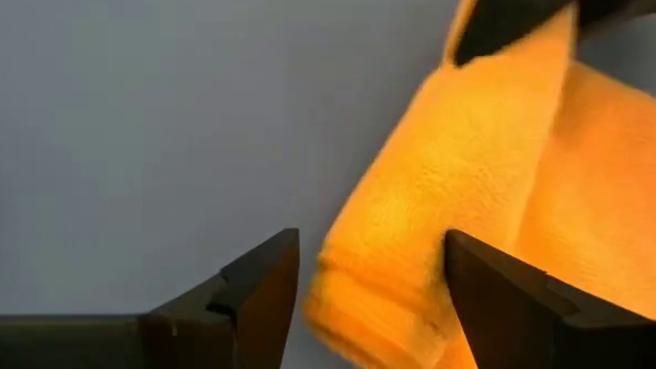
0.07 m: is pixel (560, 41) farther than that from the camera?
yes

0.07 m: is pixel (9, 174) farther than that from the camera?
yes

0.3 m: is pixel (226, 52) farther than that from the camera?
no

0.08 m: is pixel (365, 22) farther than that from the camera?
yes

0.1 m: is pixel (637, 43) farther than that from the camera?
yes

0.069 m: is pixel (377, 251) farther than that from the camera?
yes

